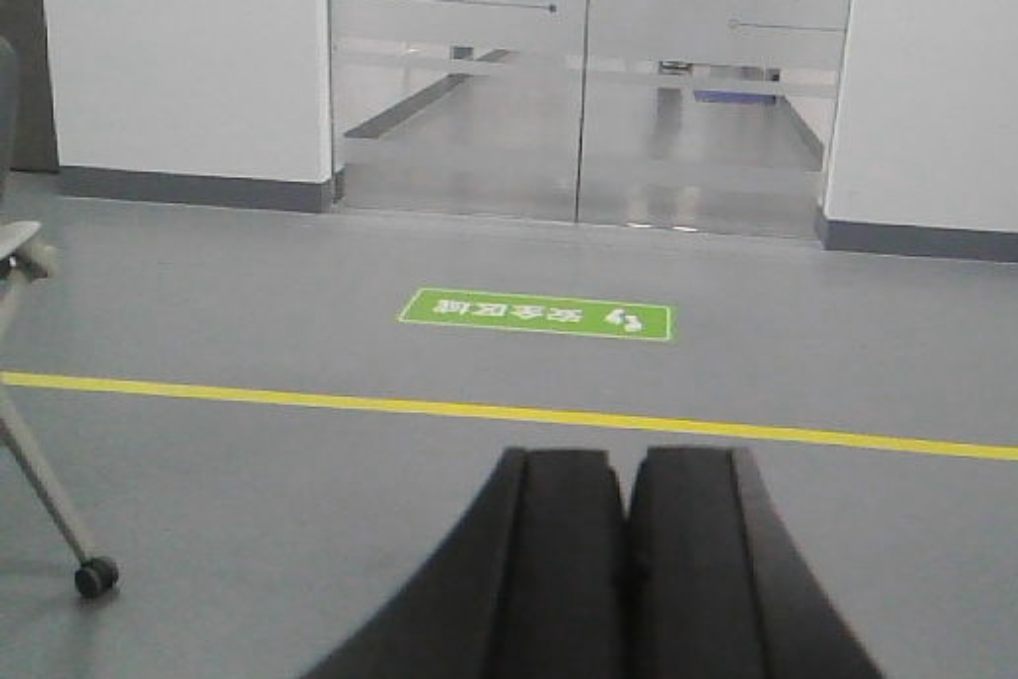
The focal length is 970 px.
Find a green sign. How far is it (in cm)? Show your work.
Pixel: (436, 306)
Opposite edges: (410, 304), (671, 323)
Apparent size = sqrt((671 - 410)**2 + (323 - 304)**2) = 262 px
Physical size ~ 75.2 cm
Depth = focal length * physical size / apparent size = 970 * 75.2 / 262 = 278.4 cm
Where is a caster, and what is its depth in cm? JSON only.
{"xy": [99, 573], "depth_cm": 150.6}
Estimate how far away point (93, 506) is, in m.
1.739
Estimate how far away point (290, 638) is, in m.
1.451
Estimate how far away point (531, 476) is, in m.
0.118
